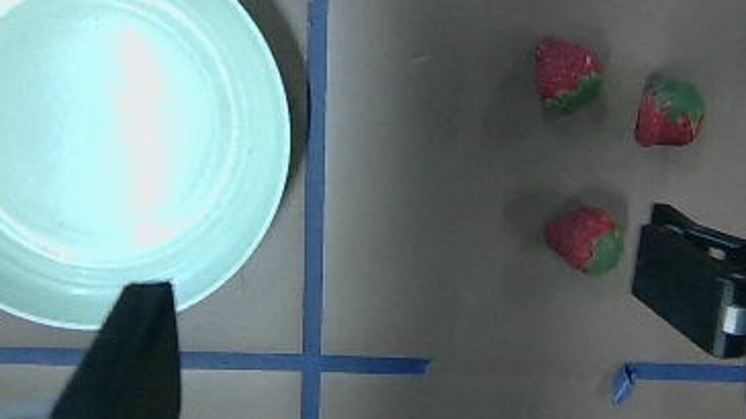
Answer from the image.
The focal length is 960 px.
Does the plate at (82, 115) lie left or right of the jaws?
left
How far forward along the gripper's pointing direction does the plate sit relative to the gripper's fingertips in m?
0.306 meters
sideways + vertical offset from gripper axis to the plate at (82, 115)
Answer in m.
left: 0.172 meters, down: 0.045 meters
